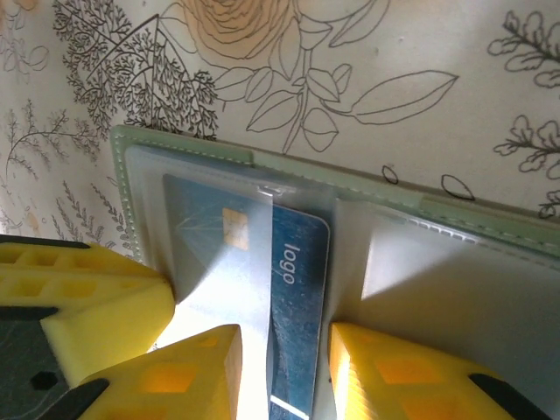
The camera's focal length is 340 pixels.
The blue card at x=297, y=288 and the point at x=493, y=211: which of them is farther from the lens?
blue card at x=297, y=288
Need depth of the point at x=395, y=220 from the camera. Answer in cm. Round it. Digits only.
7
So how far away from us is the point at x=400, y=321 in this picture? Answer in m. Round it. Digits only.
0.08
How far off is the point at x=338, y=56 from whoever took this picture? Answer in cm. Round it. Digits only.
7
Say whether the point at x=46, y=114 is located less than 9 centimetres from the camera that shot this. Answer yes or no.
No.
